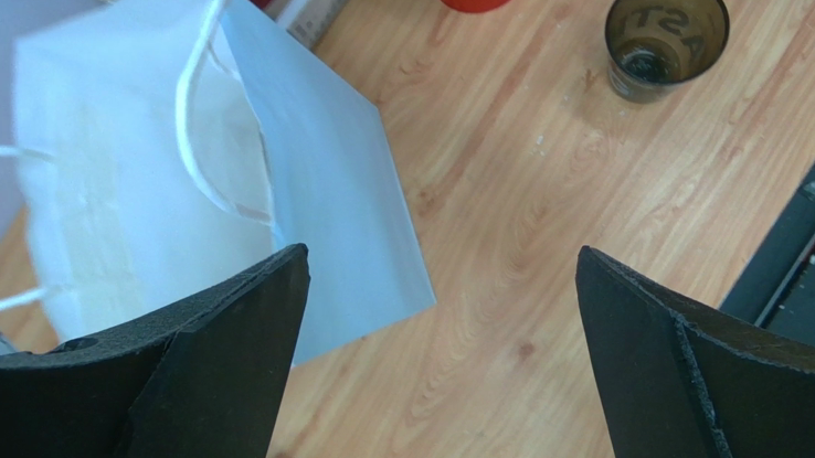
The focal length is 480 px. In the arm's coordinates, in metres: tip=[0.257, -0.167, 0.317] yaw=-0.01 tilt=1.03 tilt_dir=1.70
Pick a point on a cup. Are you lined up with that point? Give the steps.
Cup: at (667, 17)
Where the gripper would land if lowered straight down: (518, 265)
Gap right in the image ≈ 0.132 m
Gap up in the image ≈ 0.210 m
Image right, in the arm's axes = (cos(yaw), sin(yaw)) = (cos(-0.01), sin(-0.01)) = (1.000, -0.010)
Image up, in the arm's axes = (-sin(yaw), cos(yaw)) = (0.010, 1.000)
Move = gap right * image right + gap up * image up = 0.132 * (1.000, -0.010) + 0.210 * (0.010, 1.000) = (0.134, 0.209) m
Goal = tip + move = (0.257, -0.167) + (0.134, 0.209) = (0.391, 0.042) m
Length of the move = sqrt(0.134^2 + 0.209^2) = 0.248 m
Lined up (within 0.02 m)? 0.248 >= 0.02, so no
